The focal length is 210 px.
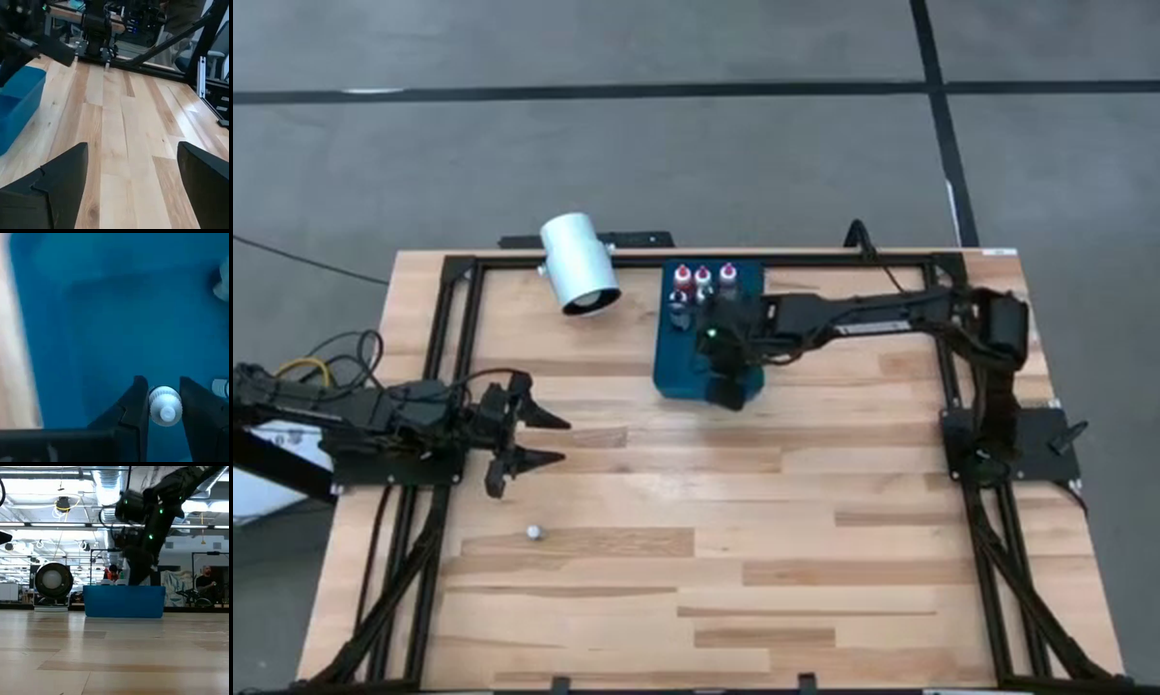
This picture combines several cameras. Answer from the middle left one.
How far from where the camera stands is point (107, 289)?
0.176 metres

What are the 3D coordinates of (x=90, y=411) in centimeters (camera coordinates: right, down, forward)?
(-1.8, 5.0, 16.6)

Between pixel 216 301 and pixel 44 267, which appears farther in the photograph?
pixel 216 301

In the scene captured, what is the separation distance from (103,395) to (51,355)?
5.2 cm

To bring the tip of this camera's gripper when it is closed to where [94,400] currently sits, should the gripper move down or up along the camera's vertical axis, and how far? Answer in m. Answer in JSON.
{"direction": "down", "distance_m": 0.023}

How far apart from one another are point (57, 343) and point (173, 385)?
98mm

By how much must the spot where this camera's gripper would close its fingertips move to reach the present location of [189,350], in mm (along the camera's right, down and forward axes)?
(39, -16, 65)

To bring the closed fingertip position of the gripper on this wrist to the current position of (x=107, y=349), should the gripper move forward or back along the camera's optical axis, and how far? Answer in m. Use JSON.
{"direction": "forward", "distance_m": 0.065}

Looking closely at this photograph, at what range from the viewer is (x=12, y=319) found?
174mm

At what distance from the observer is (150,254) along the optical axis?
15.7 cm

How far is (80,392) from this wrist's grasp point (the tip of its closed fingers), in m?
0.082

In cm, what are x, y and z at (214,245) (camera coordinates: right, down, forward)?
(8.0, -8.2, 15.5)

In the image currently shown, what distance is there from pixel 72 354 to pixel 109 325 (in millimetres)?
38

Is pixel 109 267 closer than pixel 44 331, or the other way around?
pixel 44 331

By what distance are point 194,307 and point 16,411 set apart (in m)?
0.167

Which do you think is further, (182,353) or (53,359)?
(182,353)

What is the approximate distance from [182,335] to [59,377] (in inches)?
4.11

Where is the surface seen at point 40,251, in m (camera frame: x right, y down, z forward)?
(-0.044, -0.058, 0.132)

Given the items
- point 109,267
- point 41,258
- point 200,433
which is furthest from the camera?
point 109,267

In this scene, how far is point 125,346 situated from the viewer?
0.172 meters

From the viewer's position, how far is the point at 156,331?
0.173 m

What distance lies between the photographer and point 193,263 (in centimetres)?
17.7

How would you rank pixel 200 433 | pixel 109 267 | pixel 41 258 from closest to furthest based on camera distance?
pixel 200 433 < pixel 41 258 < pixel 109 267

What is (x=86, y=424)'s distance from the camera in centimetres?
16.5

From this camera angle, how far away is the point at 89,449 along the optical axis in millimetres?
37

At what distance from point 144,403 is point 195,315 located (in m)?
0.127

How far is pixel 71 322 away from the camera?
0.174 metres
